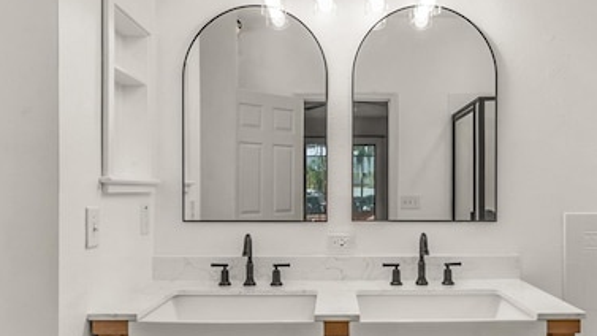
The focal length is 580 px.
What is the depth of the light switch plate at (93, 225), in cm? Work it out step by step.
Edge pixels: (92, 207), (92, 248)
Actual span ≈ 11.9 cm
Span in the image = 248 - 207 = 41 px
Distance = focal length * actual span / span in the image = 580 * 11.9 / 41 = 168.3 cm
